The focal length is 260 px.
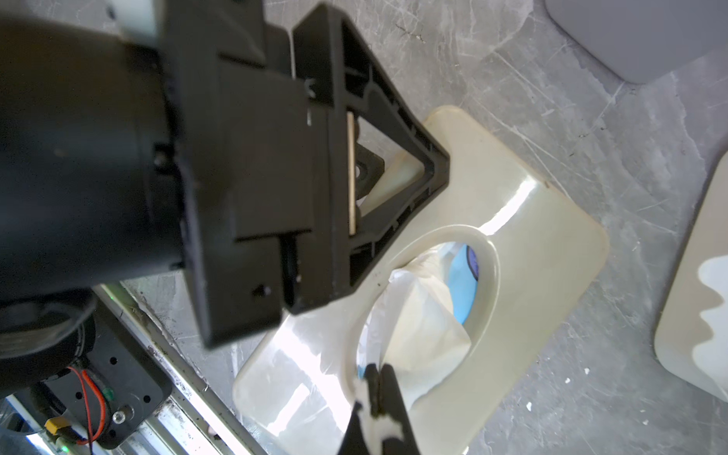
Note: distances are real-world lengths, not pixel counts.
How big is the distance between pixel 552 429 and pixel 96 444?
377 mm

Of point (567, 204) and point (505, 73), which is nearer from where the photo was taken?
point (567, 204)

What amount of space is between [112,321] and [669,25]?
0.515m

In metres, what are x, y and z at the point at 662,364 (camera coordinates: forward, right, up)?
(0.209, 0.252, -0.108)

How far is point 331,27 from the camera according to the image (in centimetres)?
6.3

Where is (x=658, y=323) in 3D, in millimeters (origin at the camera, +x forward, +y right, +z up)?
(210, 249, -75)

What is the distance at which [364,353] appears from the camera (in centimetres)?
13.0

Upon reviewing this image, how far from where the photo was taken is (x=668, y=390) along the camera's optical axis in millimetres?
210

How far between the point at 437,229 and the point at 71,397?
310 millimetres

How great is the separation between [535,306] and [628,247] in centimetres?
16.1

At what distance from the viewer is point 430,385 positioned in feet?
0.375

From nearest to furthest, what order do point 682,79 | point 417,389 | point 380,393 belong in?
1. point 380,393
2. point 417,389
3. point 682,79

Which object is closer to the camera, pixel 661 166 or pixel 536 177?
pixel 536 177

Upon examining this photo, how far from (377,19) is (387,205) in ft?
0.629

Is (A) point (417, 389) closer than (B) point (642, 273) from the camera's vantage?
Yes

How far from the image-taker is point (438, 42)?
0.703 ft

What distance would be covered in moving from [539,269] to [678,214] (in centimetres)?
19.7

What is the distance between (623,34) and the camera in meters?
0.207

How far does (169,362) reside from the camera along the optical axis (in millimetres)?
227

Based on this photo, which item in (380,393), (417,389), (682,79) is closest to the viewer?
(380,393)

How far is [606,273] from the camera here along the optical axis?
8.31 inches

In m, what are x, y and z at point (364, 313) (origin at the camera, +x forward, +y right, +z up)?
(0.130, 0.000, -0.040)

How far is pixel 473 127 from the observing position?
12.6 centimetres
